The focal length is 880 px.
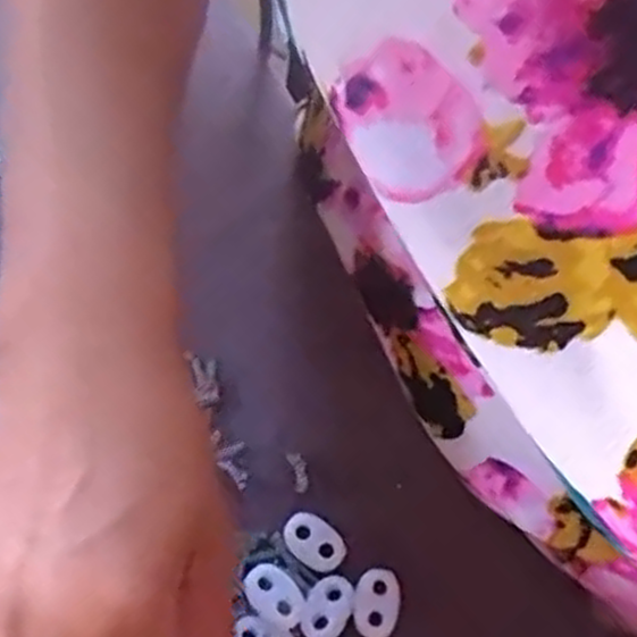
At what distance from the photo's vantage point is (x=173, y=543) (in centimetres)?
24.1

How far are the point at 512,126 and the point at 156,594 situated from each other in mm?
150

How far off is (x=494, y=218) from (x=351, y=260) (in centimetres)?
11.4

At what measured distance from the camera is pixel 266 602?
294mm

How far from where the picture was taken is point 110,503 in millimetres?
236

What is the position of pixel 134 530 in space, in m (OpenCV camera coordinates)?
(-0.049, 0.057, 0.236)

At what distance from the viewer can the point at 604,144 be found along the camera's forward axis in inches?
7.75

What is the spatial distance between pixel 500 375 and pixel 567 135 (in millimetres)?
58

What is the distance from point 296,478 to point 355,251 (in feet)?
0.276

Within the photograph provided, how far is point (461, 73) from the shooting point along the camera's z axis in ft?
0.663

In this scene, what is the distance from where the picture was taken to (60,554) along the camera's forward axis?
229 mm

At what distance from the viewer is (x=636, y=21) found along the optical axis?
0.185 m

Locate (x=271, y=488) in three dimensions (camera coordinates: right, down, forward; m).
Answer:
(-0.016, 0.061, 0.315)

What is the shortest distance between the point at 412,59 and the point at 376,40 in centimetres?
1.1

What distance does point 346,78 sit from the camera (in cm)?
22.1

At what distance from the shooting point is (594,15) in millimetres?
186

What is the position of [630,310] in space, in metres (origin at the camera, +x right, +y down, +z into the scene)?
(0.068, -0.002, 0.190)
